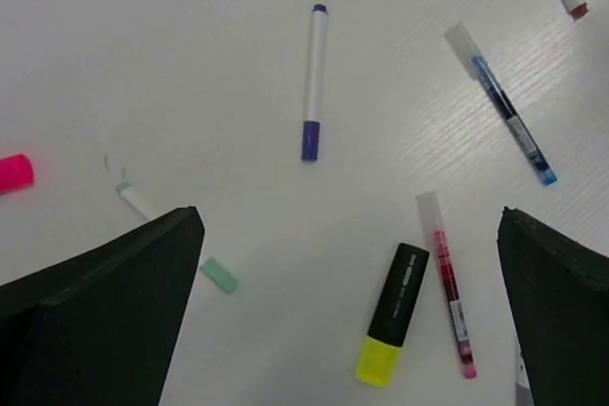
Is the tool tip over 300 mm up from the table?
Nope
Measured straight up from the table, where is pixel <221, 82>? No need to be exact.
0 mm
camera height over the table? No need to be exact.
403 mm
